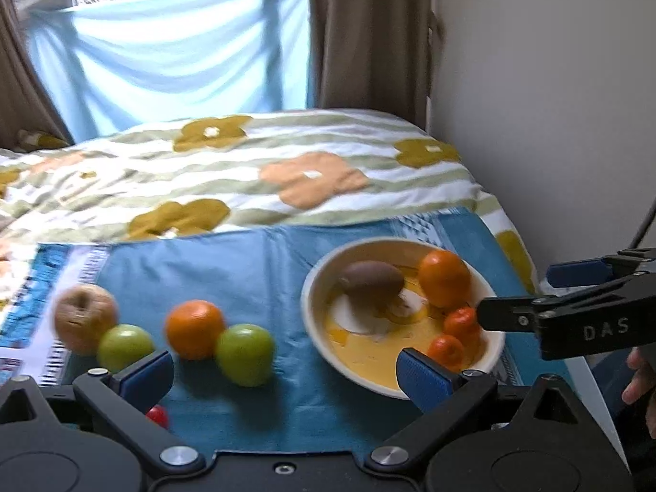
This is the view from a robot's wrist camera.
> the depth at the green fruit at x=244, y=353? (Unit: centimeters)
28.6 centimeters
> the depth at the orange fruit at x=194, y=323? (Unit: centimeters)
31.1 centimeters
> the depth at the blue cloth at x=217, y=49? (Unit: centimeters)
135.4 centimeters
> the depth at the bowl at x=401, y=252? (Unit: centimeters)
39.8 centimeters
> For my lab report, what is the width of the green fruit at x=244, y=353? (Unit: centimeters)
4.9 centimeters
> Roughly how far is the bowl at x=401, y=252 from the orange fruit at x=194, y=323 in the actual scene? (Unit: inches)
9.6 inches
